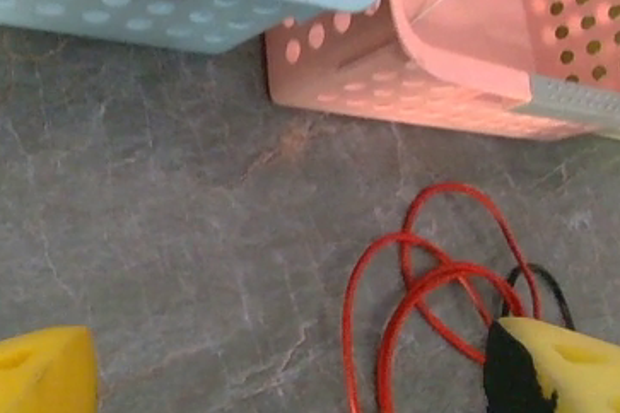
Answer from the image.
Prompt: The gripper should back off from the pink basket near <559, 38>; which way should it move sideways?
Response: Left.

Prompt: Does moving the gripper forward 0.53 meters result in the fingertips stopping short of the pink basket near <559, 38>? Answer yes or no.
Response: No.

